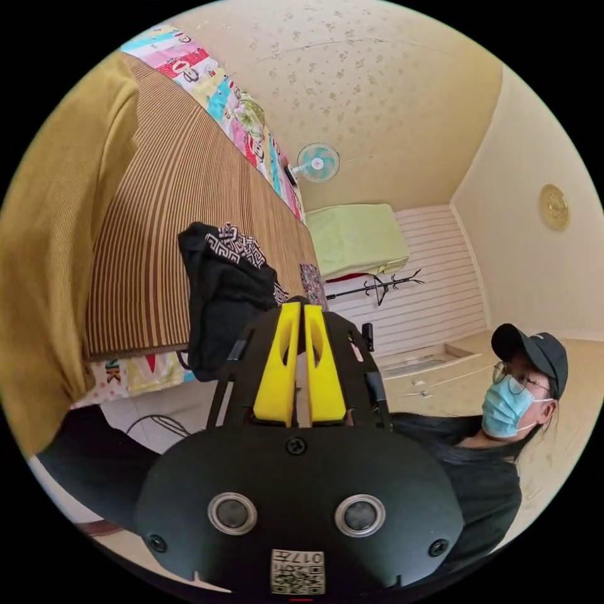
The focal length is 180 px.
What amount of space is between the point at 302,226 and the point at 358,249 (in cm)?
121.9

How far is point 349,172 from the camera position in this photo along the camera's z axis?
178.0 cm

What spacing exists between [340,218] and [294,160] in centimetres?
113.4

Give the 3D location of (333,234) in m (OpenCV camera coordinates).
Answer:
(0.434, -1.087, 2.462)

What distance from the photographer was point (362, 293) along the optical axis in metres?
2.694

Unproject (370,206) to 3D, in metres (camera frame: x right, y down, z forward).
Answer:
(1.026, -1.563, 2.366)

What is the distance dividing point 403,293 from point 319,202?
1.892 meters

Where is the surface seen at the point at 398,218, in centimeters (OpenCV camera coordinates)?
(158.1, -151.3, 251.1)

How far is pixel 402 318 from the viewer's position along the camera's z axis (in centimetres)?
256.9

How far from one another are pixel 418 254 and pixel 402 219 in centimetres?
65.2

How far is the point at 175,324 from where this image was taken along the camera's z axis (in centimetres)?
30.2

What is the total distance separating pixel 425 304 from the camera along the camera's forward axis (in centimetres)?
245.5

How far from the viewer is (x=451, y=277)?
2302mm

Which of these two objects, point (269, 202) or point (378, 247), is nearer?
point (269, 202)

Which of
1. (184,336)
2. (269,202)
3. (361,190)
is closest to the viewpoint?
(184,336)

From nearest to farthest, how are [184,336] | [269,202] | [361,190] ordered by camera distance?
[184,336], [269,202], [361,190]

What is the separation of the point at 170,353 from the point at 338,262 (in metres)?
2.413

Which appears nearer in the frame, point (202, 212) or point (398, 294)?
point (202, 212)

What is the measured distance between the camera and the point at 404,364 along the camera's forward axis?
2478 millimetres

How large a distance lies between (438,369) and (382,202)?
247.4 centimetres

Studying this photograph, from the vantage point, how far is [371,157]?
1.529 m

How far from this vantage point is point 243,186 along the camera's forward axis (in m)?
0.652
